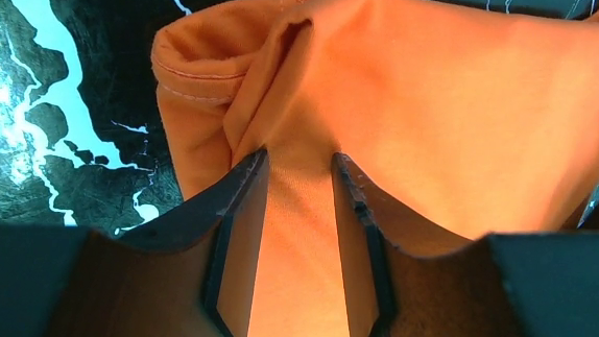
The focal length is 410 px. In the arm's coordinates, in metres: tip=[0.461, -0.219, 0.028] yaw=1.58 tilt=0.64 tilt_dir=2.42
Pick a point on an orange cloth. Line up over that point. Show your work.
Orange cloth: at (489, 118)
Spot straight below the gripper: (296, 161)
Offset right in the image ≈ 0.089 m
Offset up in the image ≈ 0.004 m
Image right, in the arm's axes = (cos(yaw), sin(yaw)) = (cos(1.58), sin(1.58)) = (-0.009, 1.000)
Image up, in the arm's axes = (-sin(yaw), cos(yaw)) = (-1.000, -0.009)
Move = offset right × image right + offset up × image up = 0.089 × (-0.009, 1.000) + 0.004 × (-1.000, -0.009) = (-0.005, 0.089) m
New position = tip + move = (0.461, -0.219) + (-0.005, 0.089) = (0.456, -0.130) m
Distance to move = √((-0.005)² + 0.089²) = 0.089 m
Lined up to begin with (within 0.02 m)? 0.089 ≥ 0.02, so no
